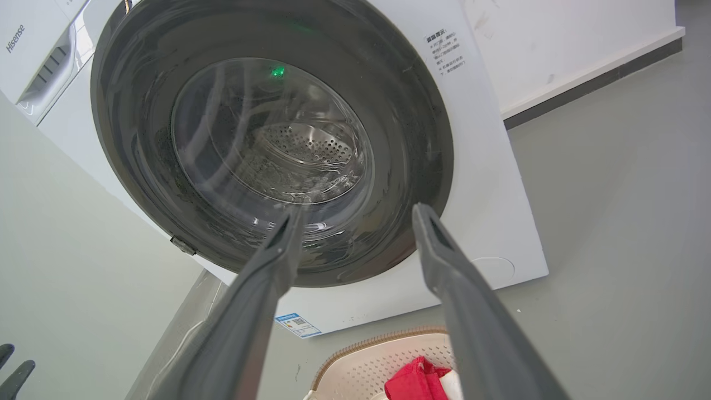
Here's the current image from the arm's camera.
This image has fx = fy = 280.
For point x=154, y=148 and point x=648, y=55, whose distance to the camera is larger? I think point x=648, y=55.
